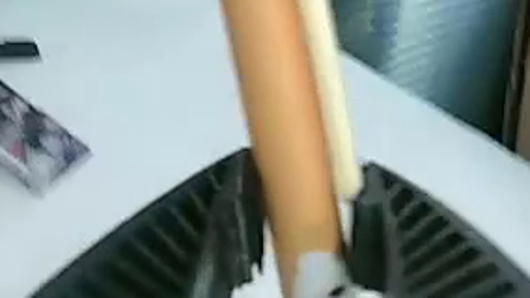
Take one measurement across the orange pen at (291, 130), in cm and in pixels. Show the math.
Physical size ≈ 1.5 cm
Opposite edges: (250, 139), (345, 119)
Size in pixels = √((345 − 250)² + (139 − 119)²) = 97 px
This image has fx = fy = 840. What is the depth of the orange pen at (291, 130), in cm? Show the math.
Distance = focal length × physical size / size in pixels = 840 × 1.5 / 97 = 13.0 cm
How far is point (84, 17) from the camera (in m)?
0.65
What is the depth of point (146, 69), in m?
0.60
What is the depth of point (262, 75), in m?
0.13
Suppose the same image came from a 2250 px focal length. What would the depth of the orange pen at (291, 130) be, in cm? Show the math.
Distance = focal length × physical size / size in pixels = 2250 × 1.5 / 97 = 34.8 cm
